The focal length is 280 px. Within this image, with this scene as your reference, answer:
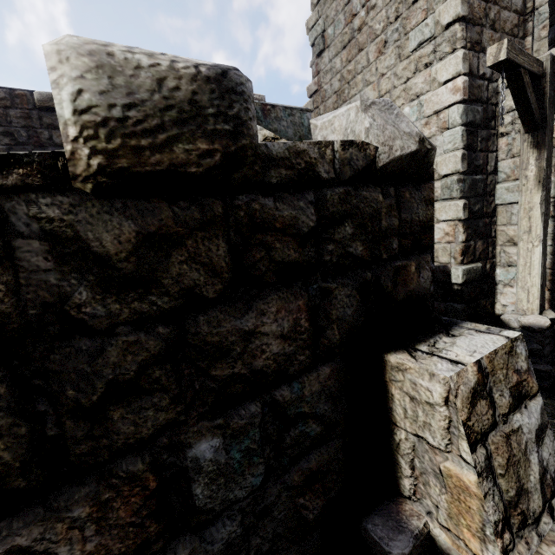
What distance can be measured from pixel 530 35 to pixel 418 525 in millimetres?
8186

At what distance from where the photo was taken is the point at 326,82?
7.98m

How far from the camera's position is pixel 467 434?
1.33m

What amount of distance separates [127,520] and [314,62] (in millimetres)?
10475

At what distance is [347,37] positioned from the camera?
6.98m

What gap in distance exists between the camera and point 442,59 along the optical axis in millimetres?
5008

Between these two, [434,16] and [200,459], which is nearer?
[200,459]

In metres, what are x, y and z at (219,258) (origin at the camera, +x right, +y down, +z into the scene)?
(-0.24, -0.08, 1.15)

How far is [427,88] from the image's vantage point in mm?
5352

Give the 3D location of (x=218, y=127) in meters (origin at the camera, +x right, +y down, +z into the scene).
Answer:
(-0.22, -0.55, 1.01)

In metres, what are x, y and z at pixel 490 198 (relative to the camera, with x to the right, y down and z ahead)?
(4.21, -1.57, 5.49)

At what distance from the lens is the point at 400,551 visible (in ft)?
4.80

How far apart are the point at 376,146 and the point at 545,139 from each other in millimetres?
3980

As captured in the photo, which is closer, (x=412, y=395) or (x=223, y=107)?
(x=223, y=107)

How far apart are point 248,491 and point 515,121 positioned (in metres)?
7.05

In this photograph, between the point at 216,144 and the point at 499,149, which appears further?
the point at 499,149

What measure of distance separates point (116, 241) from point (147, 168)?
27cm

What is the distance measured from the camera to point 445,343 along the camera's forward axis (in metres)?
1.66

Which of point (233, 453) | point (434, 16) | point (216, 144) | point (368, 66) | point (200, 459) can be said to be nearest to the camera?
point (216, 144)

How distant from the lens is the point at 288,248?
4.34ft

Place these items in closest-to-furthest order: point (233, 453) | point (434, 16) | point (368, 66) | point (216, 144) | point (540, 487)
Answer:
point (216, 144) < point (233, 453) < point (540, 487) < point (434, 16) < point (368, 66)

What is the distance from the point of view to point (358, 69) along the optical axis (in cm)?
682

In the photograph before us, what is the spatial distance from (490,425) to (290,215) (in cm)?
146
